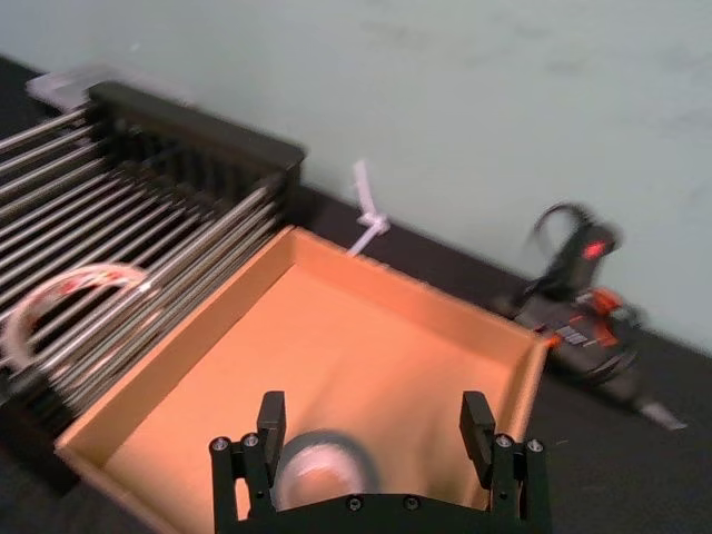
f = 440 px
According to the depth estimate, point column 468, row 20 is 295 mm from the camera.
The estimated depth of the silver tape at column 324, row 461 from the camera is 249 mm.
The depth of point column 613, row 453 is 271 mm.
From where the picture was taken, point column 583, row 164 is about 311 mm away.
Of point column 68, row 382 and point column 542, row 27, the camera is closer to point column 68, row 382.
